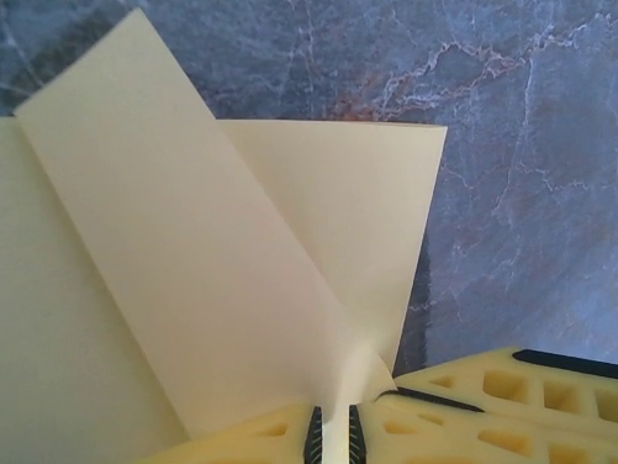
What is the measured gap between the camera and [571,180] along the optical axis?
15.4 cm

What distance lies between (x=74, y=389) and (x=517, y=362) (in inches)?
3.93

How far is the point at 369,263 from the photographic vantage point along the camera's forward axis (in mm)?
99

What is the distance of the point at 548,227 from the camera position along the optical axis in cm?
15.5

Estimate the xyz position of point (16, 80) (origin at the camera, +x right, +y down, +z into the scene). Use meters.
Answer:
(-0.031, -0.016, 0.053)

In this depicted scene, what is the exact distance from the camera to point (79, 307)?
0.064 metres

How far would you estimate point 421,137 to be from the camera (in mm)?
98

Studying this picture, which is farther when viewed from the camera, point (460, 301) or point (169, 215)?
point (460, 301)

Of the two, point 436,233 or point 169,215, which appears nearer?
point 169,215

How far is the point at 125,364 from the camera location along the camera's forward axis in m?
0.071

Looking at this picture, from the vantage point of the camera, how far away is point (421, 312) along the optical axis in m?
0.120

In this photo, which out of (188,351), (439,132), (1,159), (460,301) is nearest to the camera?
(1,159)

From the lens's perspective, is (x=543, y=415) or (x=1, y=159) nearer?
(x=1, y=159)

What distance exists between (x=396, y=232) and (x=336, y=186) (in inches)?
0.87

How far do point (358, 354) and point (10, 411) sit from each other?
0.207 feet

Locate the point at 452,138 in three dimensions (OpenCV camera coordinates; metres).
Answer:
(0.031, -0.020, 0.105)

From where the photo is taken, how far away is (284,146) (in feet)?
0.253

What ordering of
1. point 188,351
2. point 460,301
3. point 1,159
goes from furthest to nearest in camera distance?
point 460,301 > point 188,351 > point 1,159

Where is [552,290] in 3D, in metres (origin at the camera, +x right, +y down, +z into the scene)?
(0.090, 0.022, 0.175)

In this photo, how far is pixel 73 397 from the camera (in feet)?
0.223

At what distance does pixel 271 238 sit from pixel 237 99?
0.023m
